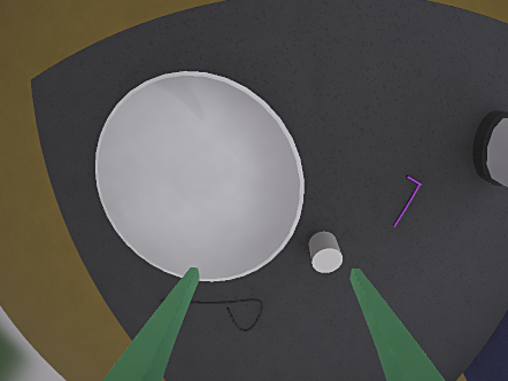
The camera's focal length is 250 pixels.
Operator: Gripper aimed at the bowl at pixel (199, 176), within 36 millimeters? Yes or no?
Robot: No.
Operator: What is the fingertip distance to the cap at pixel (324, 253)?
Robot: The straight-line distance between the gripper tips and the cap at pixel (324, 253) is 110 millimeters.
Operator: How should the TCP move, along its own three axes, to reach pixel (85, 95)?
Robot: Using the gripper's own axes, the move from the fingertips to pixel (85, 95) is 204 millimeters left, 117 millimeters up and 114 millimeters forward.
